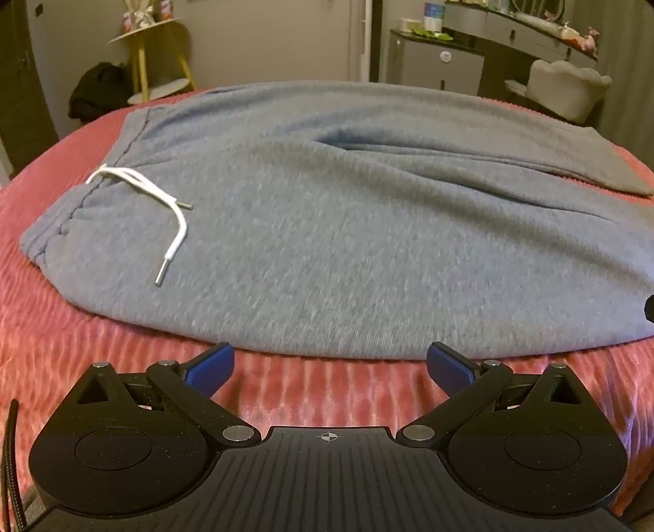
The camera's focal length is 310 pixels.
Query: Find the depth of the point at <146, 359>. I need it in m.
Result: Approximately 0.160m
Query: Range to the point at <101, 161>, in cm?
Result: Approximately 32.0cm
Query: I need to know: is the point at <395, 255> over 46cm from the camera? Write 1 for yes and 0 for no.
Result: 0
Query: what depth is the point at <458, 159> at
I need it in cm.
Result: Approximately 29.8cm
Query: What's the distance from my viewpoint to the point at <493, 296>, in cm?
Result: Approximately 18.8cm
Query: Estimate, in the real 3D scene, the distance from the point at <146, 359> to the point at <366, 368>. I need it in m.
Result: Approximately 0.134m
